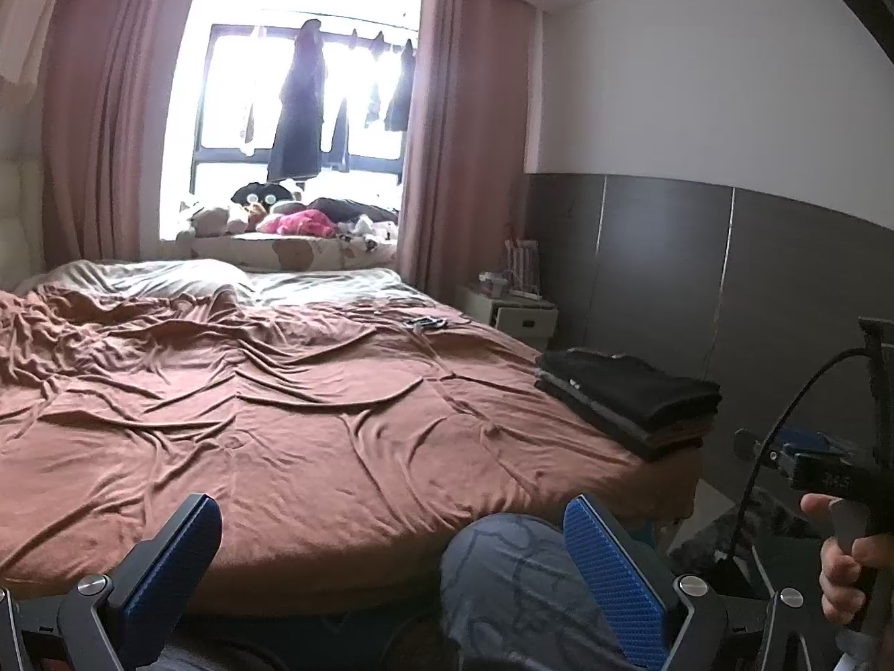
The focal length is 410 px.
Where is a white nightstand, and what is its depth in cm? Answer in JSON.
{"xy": [525, 319], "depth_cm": 189.2}
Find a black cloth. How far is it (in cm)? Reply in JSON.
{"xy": [298, 140], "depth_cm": 204.3}
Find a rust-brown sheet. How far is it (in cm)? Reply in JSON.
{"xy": [346, 440], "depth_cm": 59.1}
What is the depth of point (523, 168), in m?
2.032
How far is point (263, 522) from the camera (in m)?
0.405
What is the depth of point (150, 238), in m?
1.623
